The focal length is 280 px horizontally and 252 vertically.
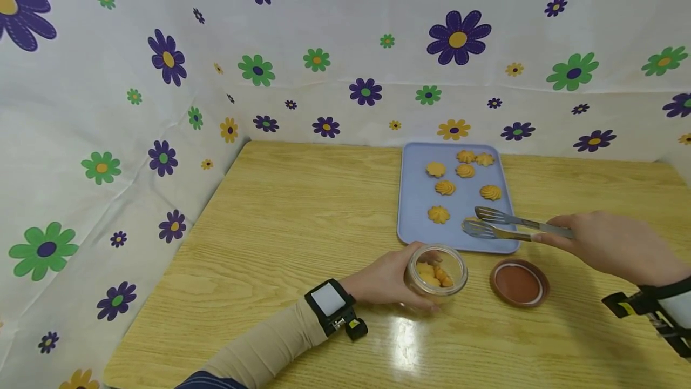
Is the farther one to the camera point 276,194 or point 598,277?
point 276,194

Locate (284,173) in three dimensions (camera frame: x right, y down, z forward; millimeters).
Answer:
(-174, -57, 667)

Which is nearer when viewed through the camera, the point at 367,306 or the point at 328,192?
the point at 367,306

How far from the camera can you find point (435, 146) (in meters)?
0.668

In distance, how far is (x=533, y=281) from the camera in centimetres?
45.3

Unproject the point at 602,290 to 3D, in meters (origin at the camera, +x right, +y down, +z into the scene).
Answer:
(0.394, 0.172, 0.442)

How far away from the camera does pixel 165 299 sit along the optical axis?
489mm

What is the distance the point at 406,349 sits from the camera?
0.412 metres

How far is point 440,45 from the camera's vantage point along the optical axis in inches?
19.05

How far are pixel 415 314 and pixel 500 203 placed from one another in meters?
0.301

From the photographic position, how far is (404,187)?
0.595 m

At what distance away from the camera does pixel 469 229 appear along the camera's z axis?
51.8 cm

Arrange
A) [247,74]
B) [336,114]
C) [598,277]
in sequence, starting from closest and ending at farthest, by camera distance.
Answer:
1. [598,277]
2. [247,74]
3. [336,114]

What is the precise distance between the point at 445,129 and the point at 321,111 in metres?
0.292

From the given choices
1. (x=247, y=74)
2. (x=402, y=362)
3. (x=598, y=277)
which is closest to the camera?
(x=402, y=362)

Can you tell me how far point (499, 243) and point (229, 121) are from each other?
2.217 feet

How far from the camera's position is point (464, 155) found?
25.41 inches

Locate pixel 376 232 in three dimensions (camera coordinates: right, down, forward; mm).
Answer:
(38, 83, 542)

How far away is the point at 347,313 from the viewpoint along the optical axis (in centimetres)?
38.9

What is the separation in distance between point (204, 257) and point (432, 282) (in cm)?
42.6

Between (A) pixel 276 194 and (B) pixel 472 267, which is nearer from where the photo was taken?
(B) pixel 472 267

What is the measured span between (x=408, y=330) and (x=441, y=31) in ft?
1.780

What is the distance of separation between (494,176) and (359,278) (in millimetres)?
393
